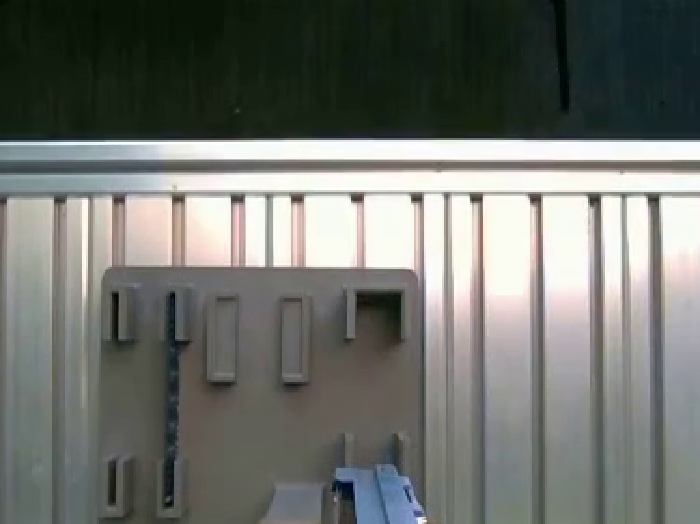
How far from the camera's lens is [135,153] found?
0.497 meters

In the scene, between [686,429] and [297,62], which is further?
[297,62]

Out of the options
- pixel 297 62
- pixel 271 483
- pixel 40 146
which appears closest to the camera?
pixel 271 483

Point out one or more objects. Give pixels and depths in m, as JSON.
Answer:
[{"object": "grey fixture", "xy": [262, 418], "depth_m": 0.468}]

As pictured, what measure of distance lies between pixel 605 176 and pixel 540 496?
21.9cm

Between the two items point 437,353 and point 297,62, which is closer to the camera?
point 437,353

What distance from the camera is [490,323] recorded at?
0.489m

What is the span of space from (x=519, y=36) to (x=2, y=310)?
3.694ft

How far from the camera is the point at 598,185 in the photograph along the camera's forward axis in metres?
0.502

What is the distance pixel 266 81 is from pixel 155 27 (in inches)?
8.77

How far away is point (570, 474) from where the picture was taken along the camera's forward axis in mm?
477

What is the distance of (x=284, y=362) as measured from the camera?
1.533ft

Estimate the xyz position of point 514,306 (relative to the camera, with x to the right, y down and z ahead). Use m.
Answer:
(0.109, 0.030, 0.491)

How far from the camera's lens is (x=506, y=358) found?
486 millimetres

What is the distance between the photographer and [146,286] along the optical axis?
0.480 metres

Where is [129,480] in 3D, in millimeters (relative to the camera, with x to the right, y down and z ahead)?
(-140, 139, 456)

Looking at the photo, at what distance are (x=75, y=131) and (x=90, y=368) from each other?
96.7cm

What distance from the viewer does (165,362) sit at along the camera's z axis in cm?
47.0
